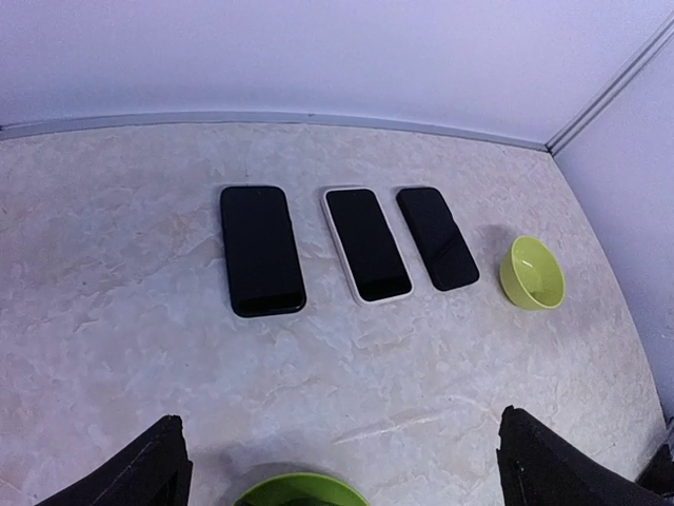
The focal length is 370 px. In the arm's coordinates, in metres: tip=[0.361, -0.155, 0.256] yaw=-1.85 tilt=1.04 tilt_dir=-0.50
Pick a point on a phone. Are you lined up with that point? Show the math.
Phone: pixel (265, 279)
Spot straight below the gripper: (245, 449)
Offset right in the picture ≈ 0.008 m
Offset up in the picture ≈ 0.165 m
Picture right, in the arm's axes = (cos(yaw), sin(yaw)) = (cos(-1.85), sin(-1.85)) = (-0.276, -0.961)
Picture up, in the arm's axes = (-sin(yaw), cos(yaw)) = (0.961, -0.276)
Move = offset right × picture right + offset up × picture up = 0.008 × (-0.276, -0.961) + 0.165 × (0.961, -0.276) = (0.156, -0.053) m
Goal = tip + move = (0.361, -0.155) + (0.156, -0.053) = (0.517, -0.208) m
Distance to move = √(0.156² + (-0.053)²) = 0.165 m
Lined up (within 0.02 m)? 0.165 ≥ 0.02, so no
